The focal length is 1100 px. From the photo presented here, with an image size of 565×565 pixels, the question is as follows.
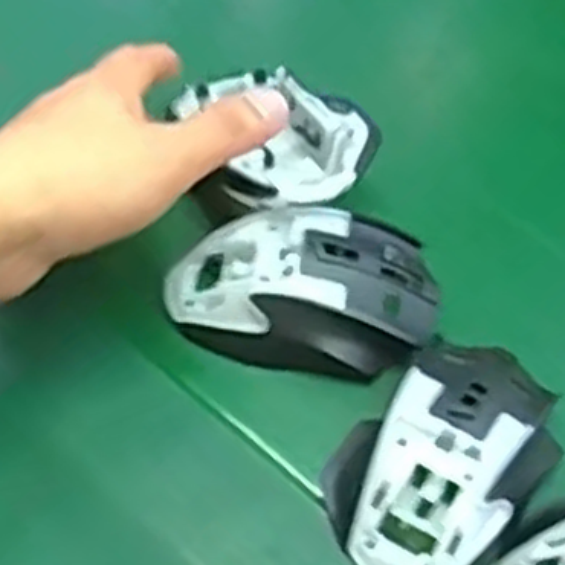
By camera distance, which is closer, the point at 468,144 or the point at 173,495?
the point at 173,495

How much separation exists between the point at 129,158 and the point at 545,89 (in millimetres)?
413

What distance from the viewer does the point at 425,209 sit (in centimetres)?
82.9

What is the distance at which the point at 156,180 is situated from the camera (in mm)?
434

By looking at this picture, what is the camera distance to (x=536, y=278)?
0.758 m

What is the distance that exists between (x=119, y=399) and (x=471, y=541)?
153 mm

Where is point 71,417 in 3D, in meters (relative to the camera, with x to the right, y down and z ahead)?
(-0.085, 0.055, 0.446)

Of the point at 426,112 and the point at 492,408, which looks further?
the point at 426,112

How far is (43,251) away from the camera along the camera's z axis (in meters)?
0.422

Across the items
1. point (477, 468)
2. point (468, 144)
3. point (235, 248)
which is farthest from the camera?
point (468, 144)

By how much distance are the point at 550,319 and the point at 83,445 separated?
403 mm

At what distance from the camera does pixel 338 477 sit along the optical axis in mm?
434

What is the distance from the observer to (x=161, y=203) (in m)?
0.439

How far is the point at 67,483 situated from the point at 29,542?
27mm

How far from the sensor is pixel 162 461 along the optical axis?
43.8 centimetres

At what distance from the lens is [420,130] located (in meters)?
0.830

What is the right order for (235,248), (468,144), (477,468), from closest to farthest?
(477,468)
(235,248)
(468,144)

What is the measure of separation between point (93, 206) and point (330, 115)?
15.1cm

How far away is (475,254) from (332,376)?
0.343 metres

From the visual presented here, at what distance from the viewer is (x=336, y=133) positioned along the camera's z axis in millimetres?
513

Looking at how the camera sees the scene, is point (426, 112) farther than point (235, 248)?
Yes

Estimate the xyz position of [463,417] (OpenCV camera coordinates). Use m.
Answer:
(0.070, 0.052, 0.420)

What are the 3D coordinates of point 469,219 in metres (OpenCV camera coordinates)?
(0.137, -0.046, 0.799)
